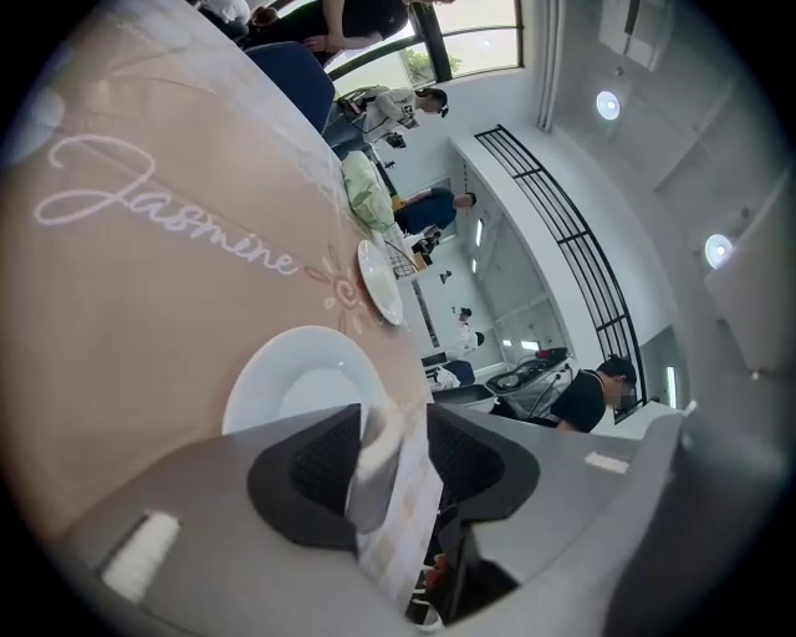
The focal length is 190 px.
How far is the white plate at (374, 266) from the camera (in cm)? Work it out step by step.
Real span: about 14.7 cm
Edge pixels: (366, 240), (394, 324)
Span in the image = sqrt((394 - 366)^2 + (324 - 240)^2) = 89 px
Distance = focal length * real span / span in the image = 190 * 14.7 / 89 = 31.4 cm
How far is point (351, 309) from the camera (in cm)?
20.0
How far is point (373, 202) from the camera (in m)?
0.304
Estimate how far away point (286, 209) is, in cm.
14.3
